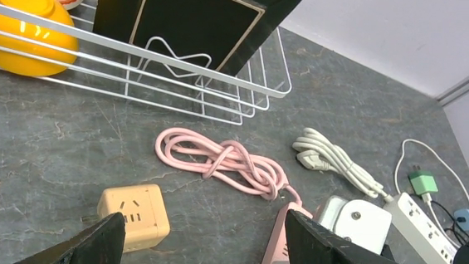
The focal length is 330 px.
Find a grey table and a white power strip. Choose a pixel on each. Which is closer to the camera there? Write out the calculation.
Grey table: at (38, 154), depth ~ 35.4 cm
White power strip: at (423, 233), depth ~ 54.3 cm
Depths: 35.4 < 54.3
Closer to the camera: grey table
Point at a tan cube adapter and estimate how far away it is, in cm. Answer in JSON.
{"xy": [133, 217], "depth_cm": 31.1}
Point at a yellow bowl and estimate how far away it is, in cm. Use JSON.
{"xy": [21, 30], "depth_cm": 33.4}
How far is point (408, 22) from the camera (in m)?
0.719
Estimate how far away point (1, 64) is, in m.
0.354
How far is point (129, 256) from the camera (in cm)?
35.0
